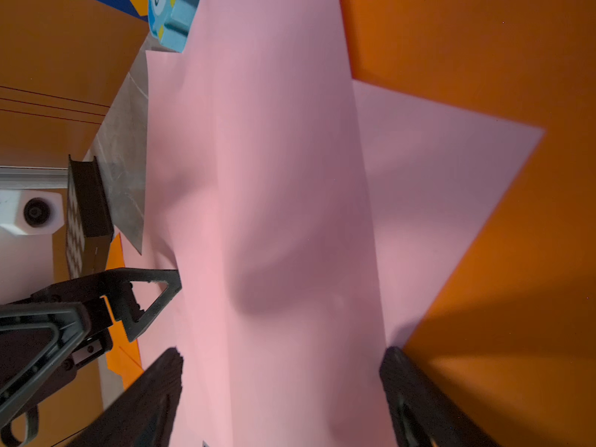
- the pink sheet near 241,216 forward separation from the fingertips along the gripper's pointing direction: 75 millimetres
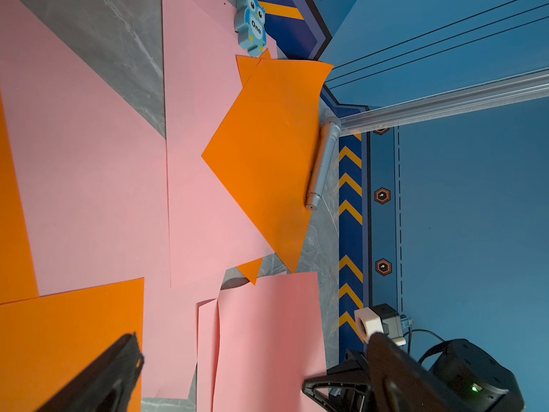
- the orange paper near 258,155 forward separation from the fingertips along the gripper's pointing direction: 309 millimetres
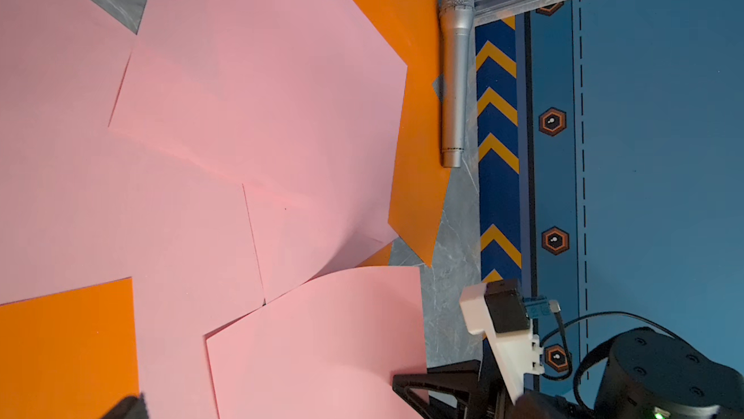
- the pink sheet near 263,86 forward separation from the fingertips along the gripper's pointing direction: 241 millimetres
